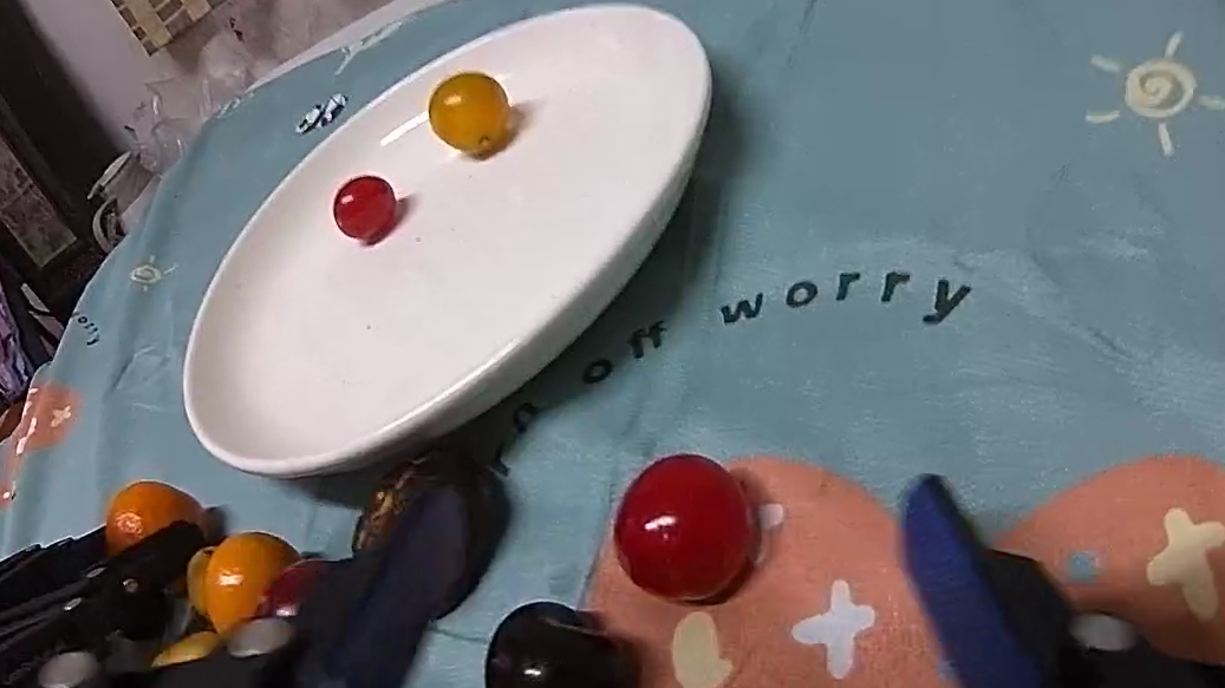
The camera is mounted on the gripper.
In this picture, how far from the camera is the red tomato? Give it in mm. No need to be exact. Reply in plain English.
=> The red tomato sits about 143 mm away.
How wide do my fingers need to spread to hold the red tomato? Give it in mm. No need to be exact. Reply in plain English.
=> Close to 32 mm.
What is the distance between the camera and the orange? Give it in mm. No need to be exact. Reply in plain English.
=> Close to 207 mm.
